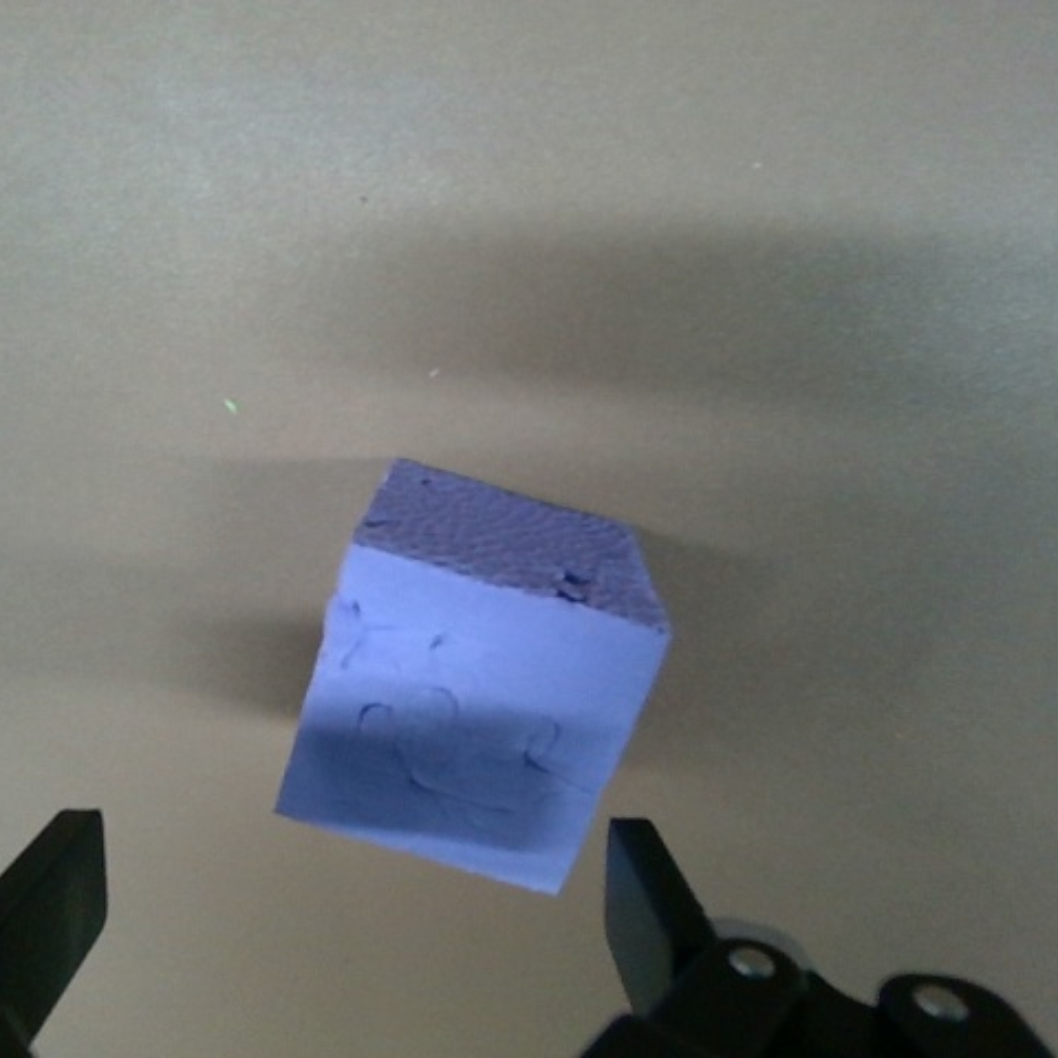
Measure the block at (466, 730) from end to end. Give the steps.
True size ≈ 8.1 cm
Edge pixels: (428, 859), (535, 500)
Size in the image = √((535 - 428)² + (859 - 500)²) = 375 px
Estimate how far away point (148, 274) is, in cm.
19.7
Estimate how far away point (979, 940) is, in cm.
23.0
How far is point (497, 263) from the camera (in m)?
0.188
